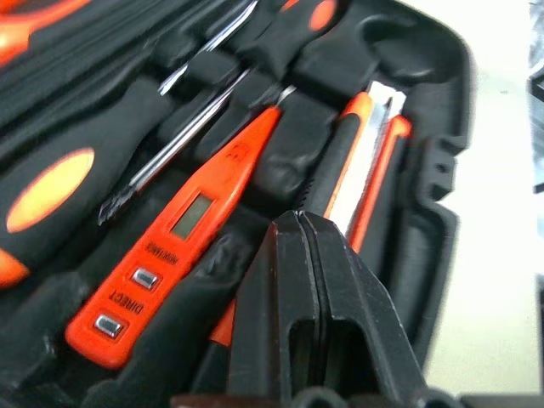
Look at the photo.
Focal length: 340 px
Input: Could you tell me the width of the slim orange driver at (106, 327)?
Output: ~1.6 centimetres.
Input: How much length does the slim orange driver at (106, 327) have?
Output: ~9.2 centimetres.
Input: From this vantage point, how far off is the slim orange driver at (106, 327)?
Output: ~8.0 centimetres.
